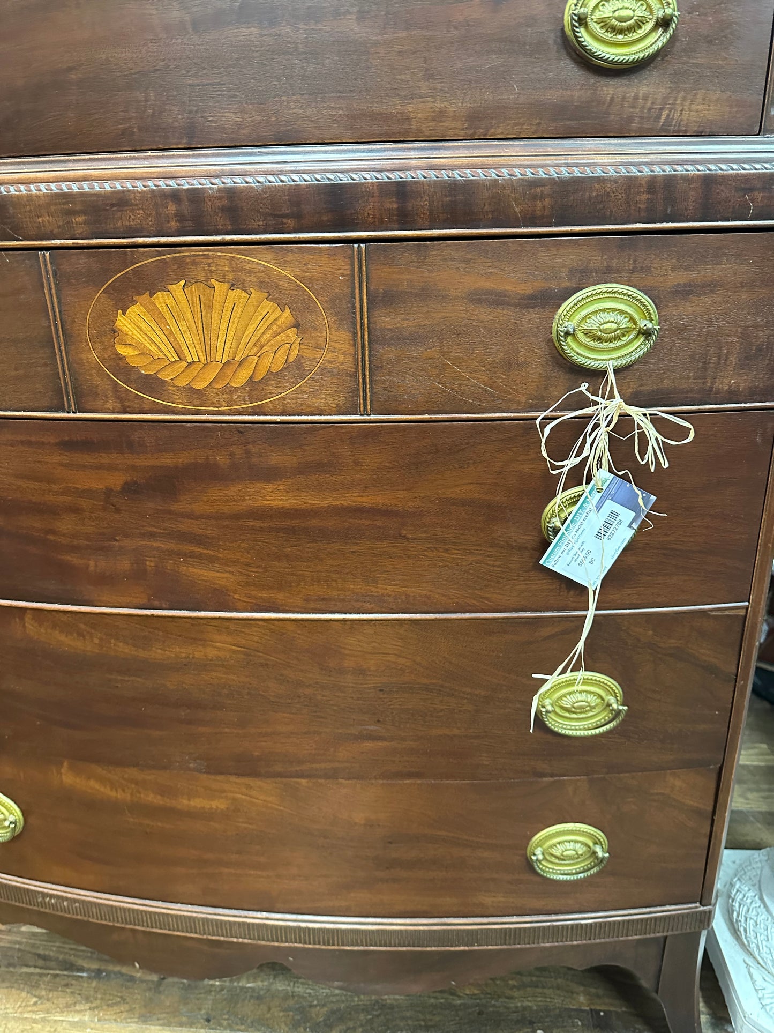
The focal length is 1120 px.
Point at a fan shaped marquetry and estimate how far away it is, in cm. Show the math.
Position in the image: (208, 334)
Opposite edges: (117, 334), (300, 340)
Apparent size = √((300 - 117)² + (340 - 334)²) = 183 px
True size ≈ 13.1 cm
Distance from the camera = focal length · true size / apparent size = 1120 · 13.1 / 183 = 80.2 cm
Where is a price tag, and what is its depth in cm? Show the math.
Position in the image: (598, 530)
Opposite edges: (563, 574), (633, 484)
Apparent size = √((633 - 563)² + (574 - 484)²) = 114 px
True size ≈ 8.5 cm
Distance from the camera = focal length · true size / apparent size = 1120 · 8.5 / 114 = 83.5 cm
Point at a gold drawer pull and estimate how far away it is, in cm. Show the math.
Position in the image: (606, 326)
Opposite edges: (552, 336), (658, 317)
Apparent size = √((658 - 552)² + (336 - 317)²) = 108 px
True size ≈ 7.4 cm
Distance from the camera = focal length · true size / apparent size = 1120 · 7.4 / 108 = 76.7 cm
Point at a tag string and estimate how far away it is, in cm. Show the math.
Position in the image: (591, 471)
Opposite edges: (533, 728), (610, 363)
Apparent size = √((610 - 533)² + (728 - 363)²) = 373 px
True size ≈ 27.0 cm
Distance from the camera = focal length · true size / apparent size = 1120 · 27.0 / 373 = 81.1 cm
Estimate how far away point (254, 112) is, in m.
0.754
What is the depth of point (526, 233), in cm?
76.1
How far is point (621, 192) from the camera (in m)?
0.751
